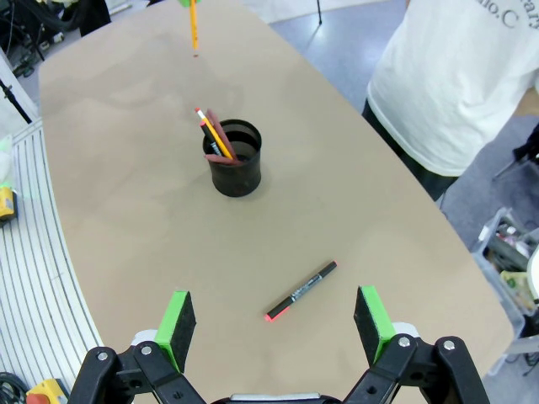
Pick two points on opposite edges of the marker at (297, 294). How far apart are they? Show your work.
Physical size ≈ 13.3 cm
Edges: (266, 320), (336, 263)
Apparent size = sqrt((336 - 266)^2 + (320 - 263)^2) = 90 px
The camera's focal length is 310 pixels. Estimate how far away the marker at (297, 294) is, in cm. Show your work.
Depth = focal length * physical size / apparent size = 310 * 13.3 / 90 = 45.8 cm
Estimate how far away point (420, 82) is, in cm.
54.6
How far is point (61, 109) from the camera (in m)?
0.56
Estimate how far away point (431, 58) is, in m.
0.49
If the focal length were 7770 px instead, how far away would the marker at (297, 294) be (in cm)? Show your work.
Depth = focal length * physical size / apparent size = 7770 * 13.3 / 90 = 1148.2 cm
